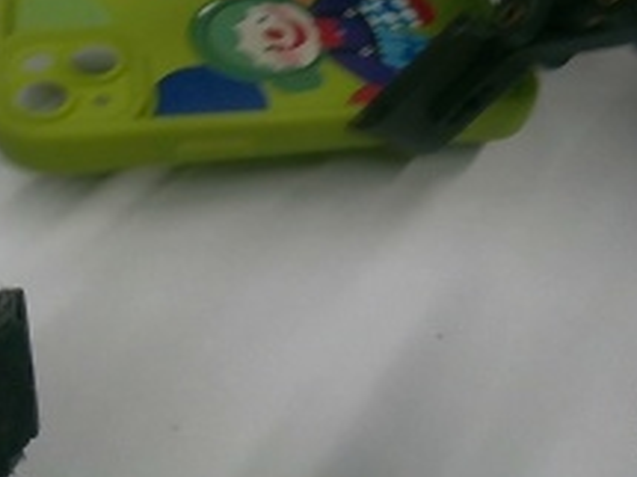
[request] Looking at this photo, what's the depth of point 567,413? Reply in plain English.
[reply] In camera coordinates, point 567,413 has a depth of 0.166 meters.
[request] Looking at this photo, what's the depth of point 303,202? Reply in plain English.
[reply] In camera coordinates, point 303,202 has a depth of 0.193 meters.
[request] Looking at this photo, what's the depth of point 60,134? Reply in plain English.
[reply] In camera coordinates, point 60,134 has a depth of 0.154 meters.
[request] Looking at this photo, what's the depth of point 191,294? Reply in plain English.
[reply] In camera coordinates, point 191,294 has a depth of 0.171 meters.
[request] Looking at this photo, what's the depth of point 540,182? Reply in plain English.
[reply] In camera coordinates, point 540,182 has a depth of 0.209 meters.
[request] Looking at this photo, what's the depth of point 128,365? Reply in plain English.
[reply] In camera coordinates, point 128,365 has a depth of 0.158 meters.
